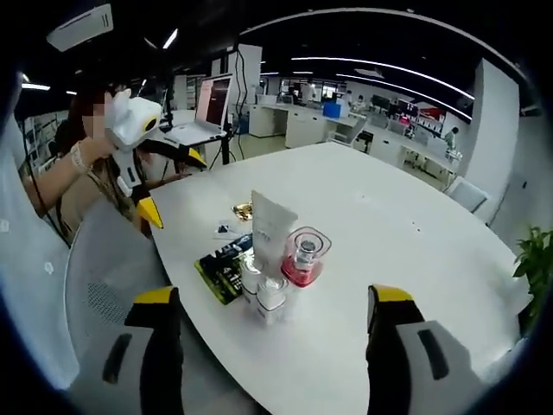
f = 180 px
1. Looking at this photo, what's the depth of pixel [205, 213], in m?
0.446
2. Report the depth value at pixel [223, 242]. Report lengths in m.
0.373
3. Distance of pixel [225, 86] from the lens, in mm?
550
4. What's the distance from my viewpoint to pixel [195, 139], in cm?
58.8
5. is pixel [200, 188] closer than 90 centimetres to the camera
Yep.
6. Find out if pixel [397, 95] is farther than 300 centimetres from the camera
Yep.
